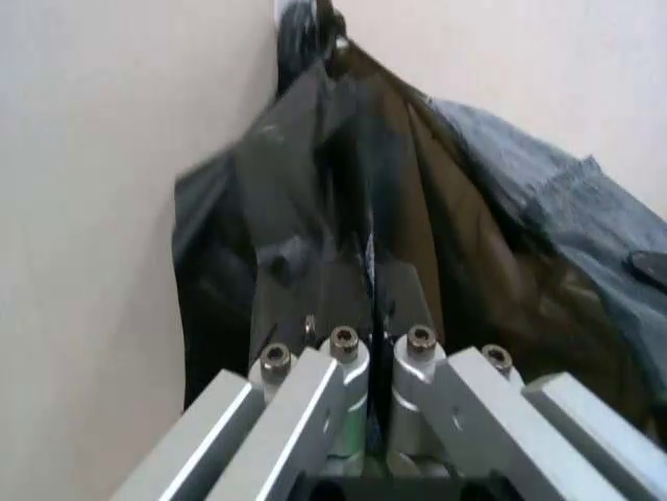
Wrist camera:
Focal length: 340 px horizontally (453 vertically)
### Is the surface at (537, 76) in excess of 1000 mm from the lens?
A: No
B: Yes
A

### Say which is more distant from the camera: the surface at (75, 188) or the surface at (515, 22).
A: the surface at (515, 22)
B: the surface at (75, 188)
A

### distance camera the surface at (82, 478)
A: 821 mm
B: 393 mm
B

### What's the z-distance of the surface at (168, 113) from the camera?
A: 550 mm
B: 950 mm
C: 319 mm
C

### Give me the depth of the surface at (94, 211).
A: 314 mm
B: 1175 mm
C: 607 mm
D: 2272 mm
A

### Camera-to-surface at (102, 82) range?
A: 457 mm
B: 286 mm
B

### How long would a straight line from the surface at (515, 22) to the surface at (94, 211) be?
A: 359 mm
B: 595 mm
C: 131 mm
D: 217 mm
B

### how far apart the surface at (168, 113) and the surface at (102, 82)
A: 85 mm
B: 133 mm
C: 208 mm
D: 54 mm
D

